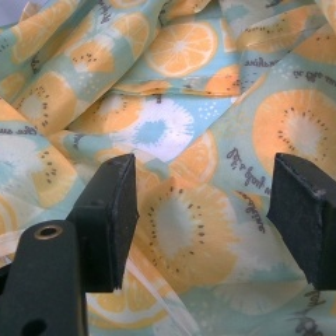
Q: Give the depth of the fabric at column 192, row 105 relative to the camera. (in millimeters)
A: About 176 mm.
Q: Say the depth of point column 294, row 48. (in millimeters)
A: About 150 mm.
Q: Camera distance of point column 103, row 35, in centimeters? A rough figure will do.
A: About 19 cm.
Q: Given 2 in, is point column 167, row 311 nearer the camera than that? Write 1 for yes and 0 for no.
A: 0
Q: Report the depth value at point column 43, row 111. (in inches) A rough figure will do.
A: About 7 in.
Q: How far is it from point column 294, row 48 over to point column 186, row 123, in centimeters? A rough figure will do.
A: About 7 cm.
